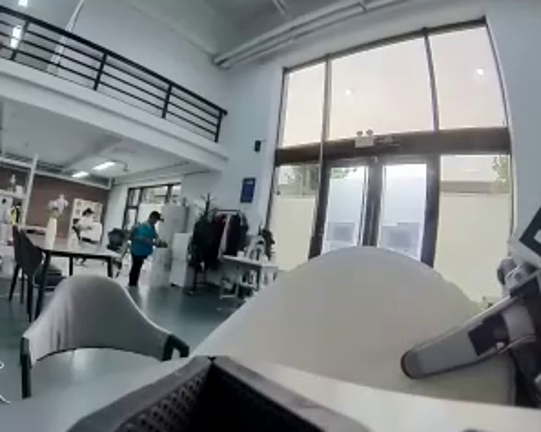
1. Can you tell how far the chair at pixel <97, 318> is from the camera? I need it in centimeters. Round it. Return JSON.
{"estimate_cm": 81}
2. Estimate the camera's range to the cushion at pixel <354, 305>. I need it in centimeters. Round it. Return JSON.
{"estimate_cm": 26}
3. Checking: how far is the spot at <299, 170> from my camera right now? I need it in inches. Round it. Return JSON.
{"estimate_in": 184}
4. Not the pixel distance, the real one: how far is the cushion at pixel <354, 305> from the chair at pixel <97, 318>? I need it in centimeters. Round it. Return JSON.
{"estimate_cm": 93}
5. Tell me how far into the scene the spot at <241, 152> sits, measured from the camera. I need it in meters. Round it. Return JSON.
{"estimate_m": 5.12}
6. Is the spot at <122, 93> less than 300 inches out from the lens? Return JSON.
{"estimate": true}
